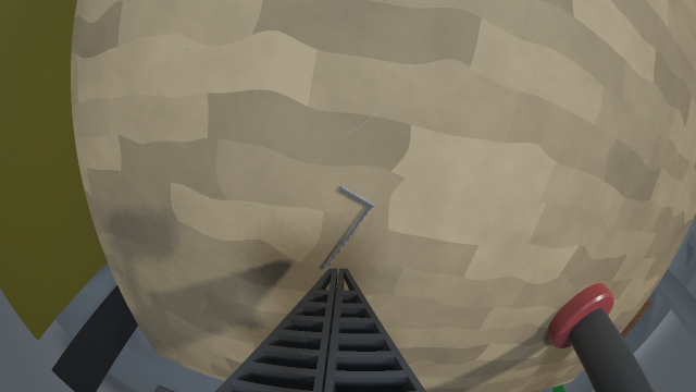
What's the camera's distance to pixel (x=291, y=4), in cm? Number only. 11.1
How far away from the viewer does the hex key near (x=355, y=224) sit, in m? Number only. 0.160
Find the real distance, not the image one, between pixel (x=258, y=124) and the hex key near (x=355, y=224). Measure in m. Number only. 0.082
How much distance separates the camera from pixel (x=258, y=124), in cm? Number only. 14.0
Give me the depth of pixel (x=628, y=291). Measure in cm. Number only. 19.3
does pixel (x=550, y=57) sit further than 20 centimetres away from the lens no
